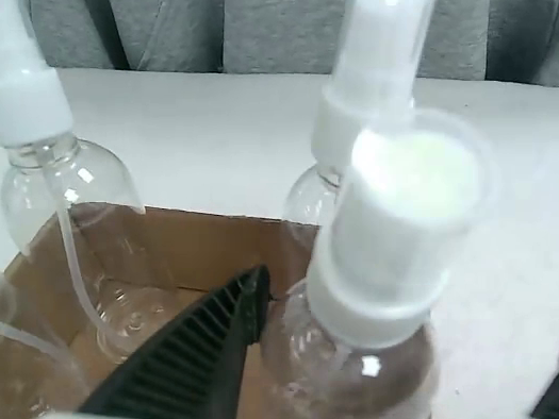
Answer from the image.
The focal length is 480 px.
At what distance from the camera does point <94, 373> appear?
233 millimeters
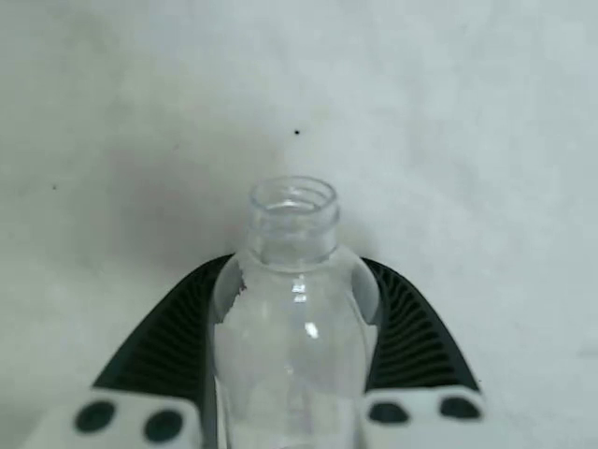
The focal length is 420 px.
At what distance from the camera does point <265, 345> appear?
127 millimeters
